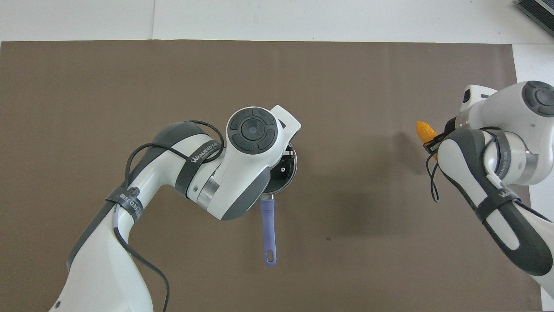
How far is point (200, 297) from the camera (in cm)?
82.3
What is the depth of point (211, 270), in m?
0.833
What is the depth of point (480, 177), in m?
0.467
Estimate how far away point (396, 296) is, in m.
0.828
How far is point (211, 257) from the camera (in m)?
0.842
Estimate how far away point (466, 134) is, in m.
0.506
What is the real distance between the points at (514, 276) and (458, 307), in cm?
18.8
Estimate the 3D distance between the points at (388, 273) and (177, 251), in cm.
60.4
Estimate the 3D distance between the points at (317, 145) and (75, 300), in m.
0.687
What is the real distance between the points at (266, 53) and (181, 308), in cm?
78.5
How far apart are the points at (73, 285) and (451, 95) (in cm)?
101.2
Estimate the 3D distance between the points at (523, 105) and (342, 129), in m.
0.459
